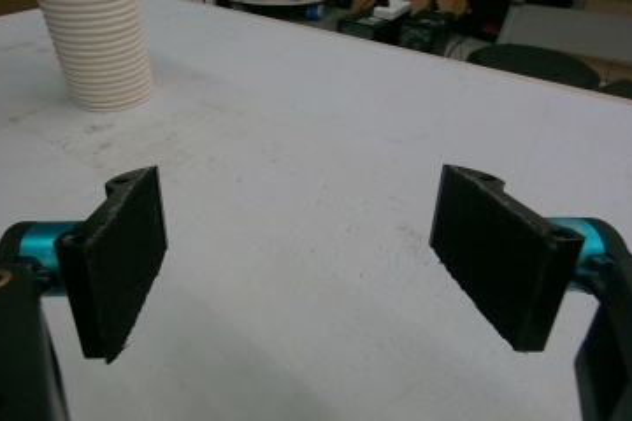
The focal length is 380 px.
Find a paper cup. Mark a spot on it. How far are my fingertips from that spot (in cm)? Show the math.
Where the fingertips would meet: at (298, 232), depth ≈ 11.2 cm
Paper cup: at (93, 27), depth ≈ 28.4 cm
Ahead = object depth - fingertip depth = 28.4 - 11.2 = 17.2 cm
Right of the fingertips ≈ -13.9 cm
Down from the fingertips ≈ -14.4 cm
Total distance = sqrt(ahead^2 + right^2 + down^2) = sqrt(17.2^2 + (-13.9)^2 + (-14.4)^2) = 26.4 cm
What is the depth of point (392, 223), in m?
0.223
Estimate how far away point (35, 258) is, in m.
0.081
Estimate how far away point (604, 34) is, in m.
1.413
